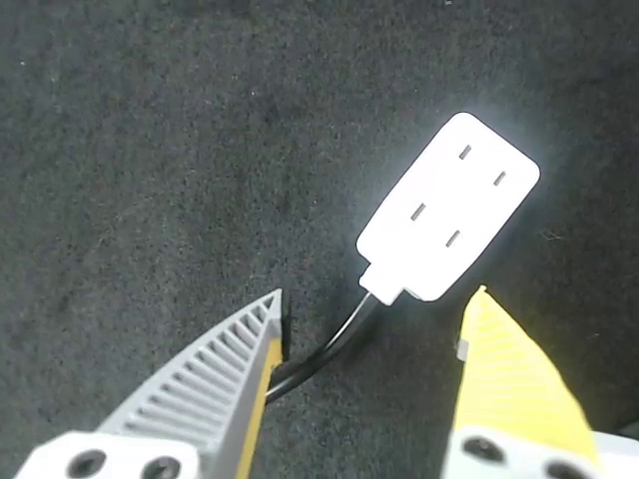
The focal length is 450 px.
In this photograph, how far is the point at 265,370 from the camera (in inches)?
4.19

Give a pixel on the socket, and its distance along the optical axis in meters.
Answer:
[449, 220], 0.126 meters

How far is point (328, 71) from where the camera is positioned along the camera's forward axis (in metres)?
0.148

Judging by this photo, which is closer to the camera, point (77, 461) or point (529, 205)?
point (77, 461)

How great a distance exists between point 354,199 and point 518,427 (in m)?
0.084

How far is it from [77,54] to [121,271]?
0.076 metres

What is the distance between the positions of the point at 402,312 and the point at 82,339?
108 mm

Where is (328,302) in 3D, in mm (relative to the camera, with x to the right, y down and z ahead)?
(6, 22, 147)

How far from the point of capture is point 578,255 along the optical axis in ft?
0.464

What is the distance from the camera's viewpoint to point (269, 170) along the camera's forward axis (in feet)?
0.490

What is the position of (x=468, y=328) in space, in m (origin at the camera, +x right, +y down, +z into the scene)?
(0.039, 0.023, 0.112)

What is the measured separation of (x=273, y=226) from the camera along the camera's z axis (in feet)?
0.490

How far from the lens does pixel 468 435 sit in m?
0.077

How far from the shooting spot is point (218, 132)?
0.495ft

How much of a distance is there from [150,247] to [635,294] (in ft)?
0.508

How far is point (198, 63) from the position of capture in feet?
0.498

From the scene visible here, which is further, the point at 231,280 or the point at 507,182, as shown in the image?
the point at 231,280

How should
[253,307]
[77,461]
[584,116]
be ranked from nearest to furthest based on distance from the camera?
1. [77,461]
2. [253,307]
3. [584,116]
